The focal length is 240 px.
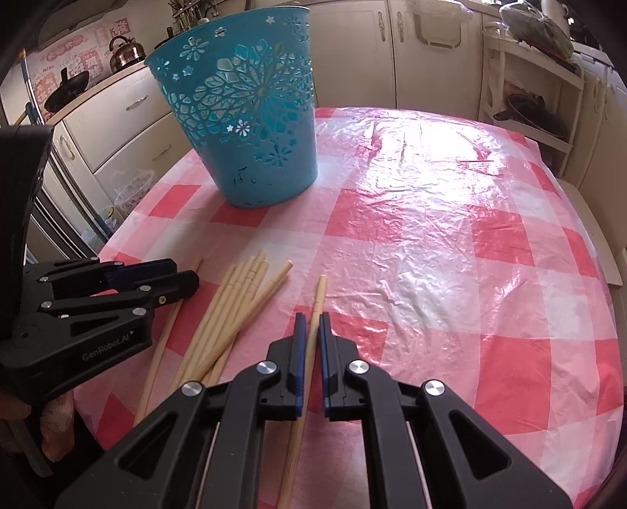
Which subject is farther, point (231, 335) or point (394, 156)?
point (394, 156)

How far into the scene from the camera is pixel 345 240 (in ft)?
0.548

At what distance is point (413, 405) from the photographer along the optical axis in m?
0.064

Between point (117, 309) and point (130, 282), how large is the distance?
54 millimetres

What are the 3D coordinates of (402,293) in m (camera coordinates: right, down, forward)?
(0.053, 0.018, 0.135)

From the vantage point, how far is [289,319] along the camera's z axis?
13.7cm

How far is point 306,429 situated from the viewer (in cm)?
9.7

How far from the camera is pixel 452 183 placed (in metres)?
0.187

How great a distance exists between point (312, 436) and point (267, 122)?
7.50 inches

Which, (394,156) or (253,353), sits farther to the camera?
(394,156)

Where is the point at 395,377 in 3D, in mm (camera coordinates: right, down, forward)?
(41, 57, 106)

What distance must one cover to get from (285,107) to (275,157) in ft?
0.133

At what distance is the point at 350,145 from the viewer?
25.0 cm

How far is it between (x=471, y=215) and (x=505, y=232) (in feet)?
0.107

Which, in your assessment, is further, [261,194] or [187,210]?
[187,210]

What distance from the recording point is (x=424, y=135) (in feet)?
0.810

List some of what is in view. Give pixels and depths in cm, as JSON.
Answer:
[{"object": "blue perforated basket", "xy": [251, 129], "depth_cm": 14.4}]

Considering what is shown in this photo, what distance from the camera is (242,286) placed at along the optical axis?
156 mm
